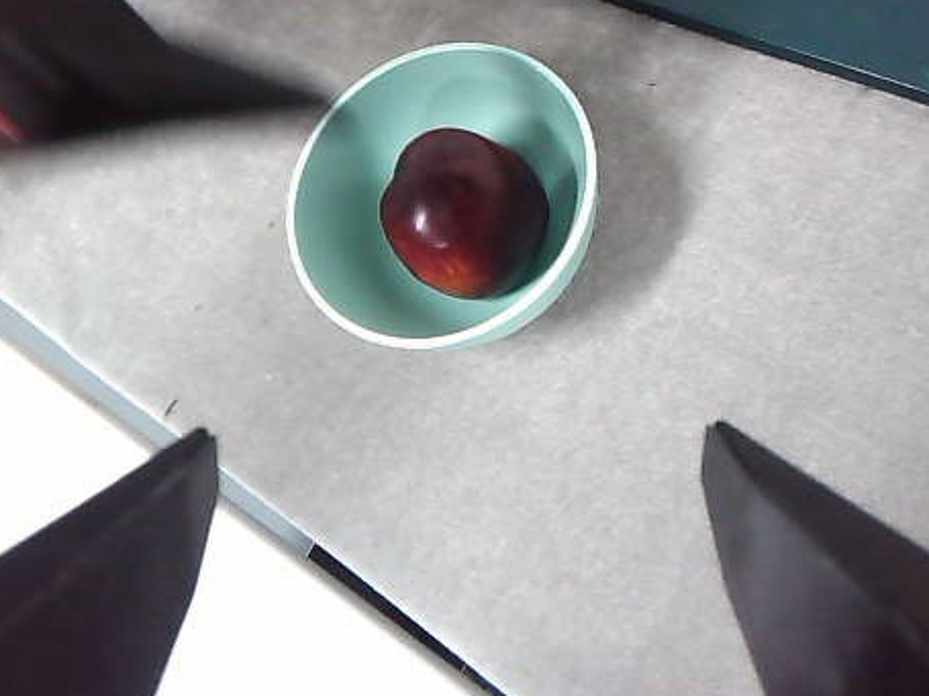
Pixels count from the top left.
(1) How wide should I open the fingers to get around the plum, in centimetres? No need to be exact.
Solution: Approx. 6 centimeters.
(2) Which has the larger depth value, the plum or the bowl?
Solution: The bowl.
